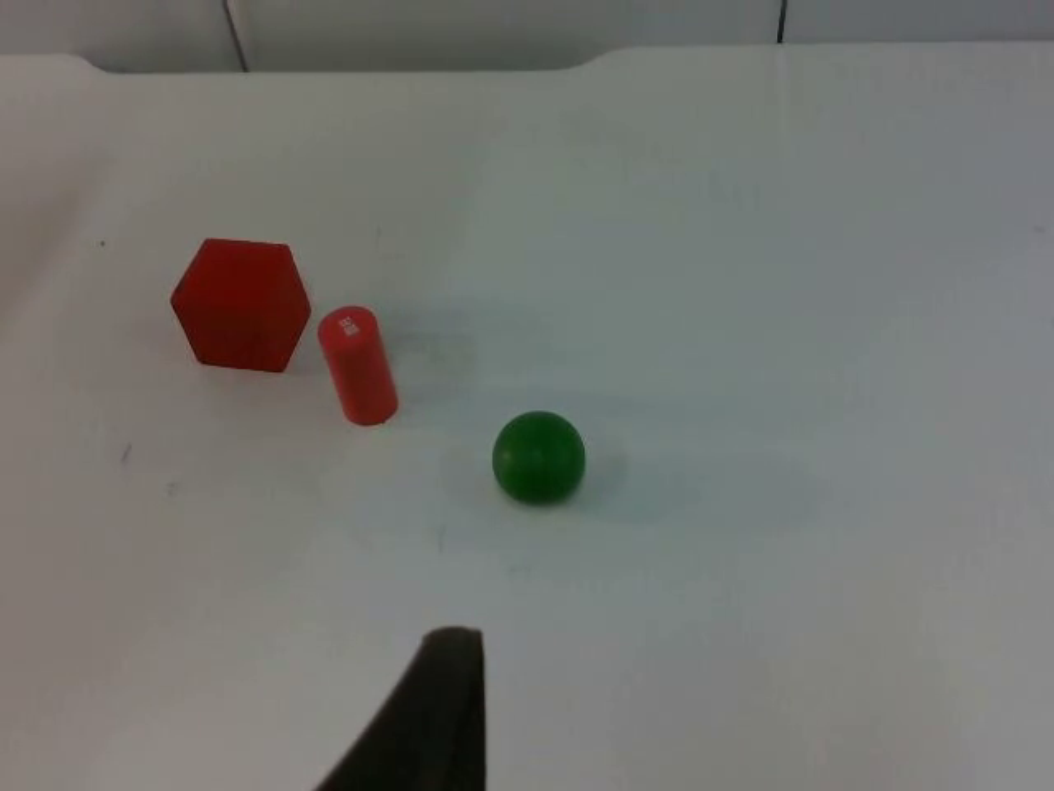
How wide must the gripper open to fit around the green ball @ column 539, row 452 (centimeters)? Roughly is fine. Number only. 4
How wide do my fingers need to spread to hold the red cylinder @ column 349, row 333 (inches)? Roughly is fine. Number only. 1
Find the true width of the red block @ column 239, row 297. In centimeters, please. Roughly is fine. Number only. 7
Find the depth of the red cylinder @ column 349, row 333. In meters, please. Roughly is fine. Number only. 0.47
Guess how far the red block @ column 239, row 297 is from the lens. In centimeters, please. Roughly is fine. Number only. 51
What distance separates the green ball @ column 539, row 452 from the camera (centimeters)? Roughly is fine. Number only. 45
